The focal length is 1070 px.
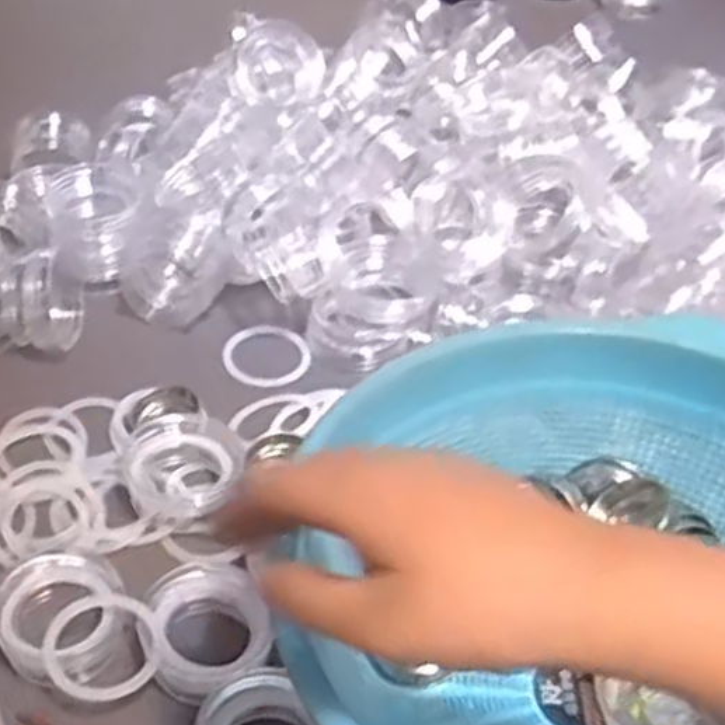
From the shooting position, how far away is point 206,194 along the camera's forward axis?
73.8 cm

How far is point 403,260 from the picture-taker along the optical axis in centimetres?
73.2

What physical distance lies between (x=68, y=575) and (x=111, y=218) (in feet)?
0.972

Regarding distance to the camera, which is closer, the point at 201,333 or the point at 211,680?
the point at 211,680

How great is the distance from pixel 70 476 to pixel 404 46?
0.500 m

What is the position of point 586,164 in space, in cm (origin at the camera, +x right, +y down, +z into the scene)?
(15.8, -14.0, 79.7)

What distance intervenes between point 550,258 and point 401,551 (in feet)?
1.633

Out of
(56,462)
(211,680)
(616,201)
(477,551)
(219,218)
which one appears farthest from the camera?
(616,201)

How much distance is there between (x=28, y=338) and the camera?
0.683 m

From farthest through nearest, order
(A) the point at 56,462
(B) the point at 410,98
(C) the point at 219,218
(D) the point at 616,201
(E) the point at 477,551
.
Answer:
(B) the point at 410,98 > (D) the point at 616,201 > (C) the point at 219,218 > (A) the point at 56,462 > (E) the point at 477,551

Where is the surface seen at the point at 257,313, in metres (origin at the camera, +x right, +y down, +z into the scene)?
(-0.075, -0.034, 0.751)

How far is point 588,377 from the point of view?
0.536m

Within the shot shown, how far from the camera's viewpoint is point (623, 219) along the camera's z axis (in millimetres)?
779

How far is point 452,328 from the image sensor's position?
0.693m

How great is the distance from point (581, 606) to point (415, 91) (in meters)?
0.673

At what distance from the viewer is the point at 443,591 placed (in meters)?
0.307

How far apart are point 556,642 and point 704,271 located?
476 millimetres

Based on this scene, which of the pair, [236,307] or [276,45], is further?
[276,45]

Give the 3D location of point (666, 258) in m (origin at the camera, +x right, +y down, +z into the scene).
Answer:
(0.198, -0.067, 0.740)

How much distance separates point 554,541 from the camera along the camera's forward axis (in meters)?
0.308

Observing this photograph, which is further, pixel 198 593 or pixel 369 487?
pixel 198 593

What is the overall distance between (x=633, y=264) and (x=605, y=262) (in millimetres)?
26

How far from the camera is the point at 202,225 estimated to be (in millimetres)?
726
